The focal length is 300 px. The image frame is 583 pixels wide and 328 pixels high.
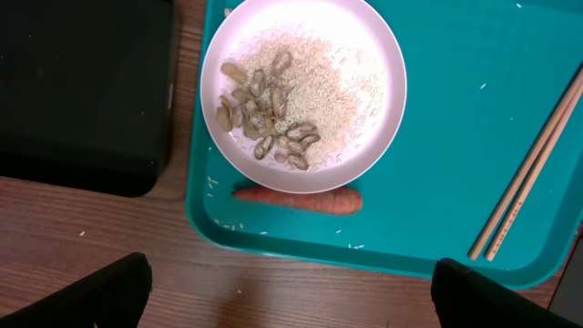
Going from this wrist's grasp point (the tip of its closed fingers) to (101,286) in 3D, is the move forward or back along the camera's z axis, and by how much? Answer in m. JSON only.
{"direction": "back", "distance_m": 0.024}

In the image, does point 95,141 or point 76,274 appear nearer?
point 95,141

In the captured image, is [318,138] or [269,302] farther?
[269,302]

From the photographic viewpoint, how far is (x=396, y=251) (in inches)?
12.95

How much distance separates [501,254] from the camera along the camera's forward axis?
13.17 inches

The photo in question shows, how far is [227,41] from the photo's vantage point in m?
0.262

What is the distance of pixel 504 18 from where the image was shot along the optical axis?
276 mm

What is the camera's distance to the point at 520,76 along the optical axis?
289mm

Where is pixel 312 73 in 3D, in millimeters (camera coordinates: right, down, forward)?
(19, -84, 273)

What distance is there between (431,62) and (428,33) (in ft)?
0.087

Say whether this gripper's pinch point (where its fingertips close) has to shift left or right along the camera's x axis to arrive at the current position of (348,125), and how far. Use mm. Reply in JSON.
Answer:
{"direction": "right", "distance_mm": 55}

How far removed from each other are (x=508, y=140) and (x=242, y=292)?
0.331 meters

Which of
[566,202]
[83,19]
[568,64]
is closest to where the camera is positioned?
[83,19]

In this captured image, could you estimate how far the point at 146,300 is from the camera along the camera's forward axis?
0.095 m

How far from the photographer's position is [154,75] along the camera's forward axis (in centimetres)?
27.6

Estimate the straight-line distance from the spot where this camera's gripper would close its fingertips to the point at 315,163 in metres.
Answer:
0.206

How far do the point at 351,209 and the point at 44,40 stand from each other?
32.5cm

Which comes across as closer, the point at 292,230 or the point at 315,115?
the point at 315,115

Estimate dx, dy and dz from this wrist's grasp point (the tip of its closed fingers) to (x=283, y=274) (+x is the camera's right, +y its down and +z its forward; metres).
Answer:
(-0.009, 0.091, 0.240)

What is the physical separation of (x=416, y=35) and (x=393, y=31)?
0.023 m

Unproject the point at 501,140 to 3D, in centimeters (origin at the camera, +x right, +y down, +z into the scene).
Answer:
(21.6, -2.5, 30.3)

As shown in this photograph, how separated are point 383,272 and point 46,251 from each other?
0.374 metres

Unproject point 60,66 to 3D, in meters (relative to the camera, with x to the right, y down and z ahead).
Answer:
(-0.216, -0.092, 0.273)

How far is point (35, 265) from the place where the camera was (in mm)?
322

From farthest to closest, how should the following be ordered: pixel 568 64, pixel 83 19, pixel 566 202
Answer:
pixel 566 202 → pixel 568 64 → pixel 83 19

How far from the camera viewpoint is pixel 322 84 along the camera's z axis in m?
0.275

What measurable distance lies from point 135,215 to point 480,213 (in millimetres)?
373
